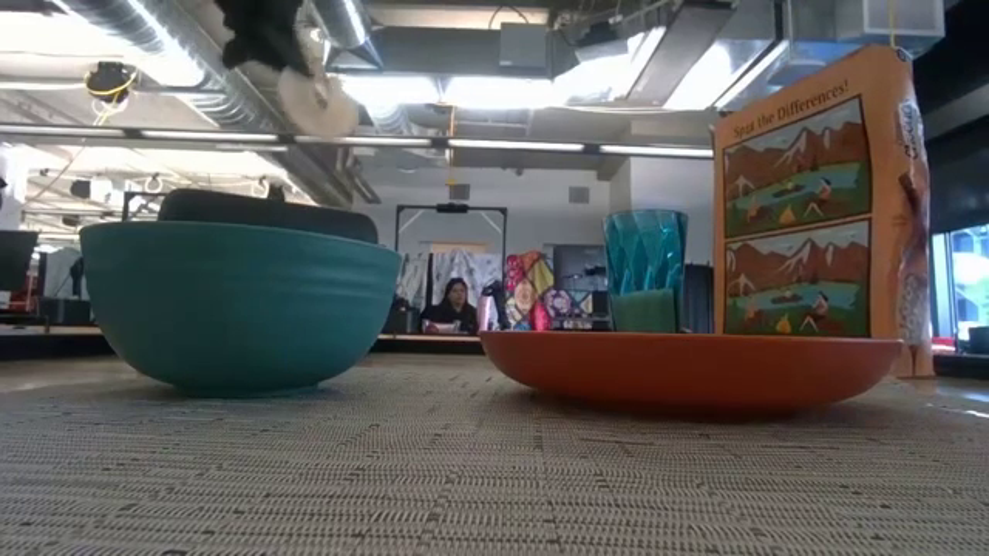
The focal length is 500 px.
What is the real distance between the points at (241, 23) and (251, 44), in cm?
2.8
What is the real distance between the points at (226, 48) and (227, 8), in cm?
6.1
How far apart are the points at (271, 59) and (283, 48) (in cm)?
3.1
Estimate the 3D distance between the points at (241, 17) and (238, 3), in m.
0.05
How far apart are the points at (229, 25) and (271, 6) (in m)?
0.06
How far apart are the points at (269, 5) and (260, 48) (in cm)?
5.8
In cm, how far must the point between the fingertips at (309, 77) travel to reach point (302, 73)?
1.3
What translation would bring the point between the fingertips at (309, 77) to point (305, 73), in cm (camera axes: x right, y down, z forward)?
0.0, 0.0, -1.4
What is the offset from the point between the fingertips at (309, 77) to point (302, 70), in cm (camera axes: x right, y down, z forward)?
-0.3, -0.2, -1.7
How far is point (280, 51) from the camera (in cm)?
58.2
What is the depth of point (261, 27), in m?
0.56
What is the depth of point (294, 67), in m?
0.60
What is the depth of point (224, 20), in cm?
58.2
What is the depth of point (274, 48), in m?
0.58
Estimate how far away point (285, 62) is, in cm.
61.0
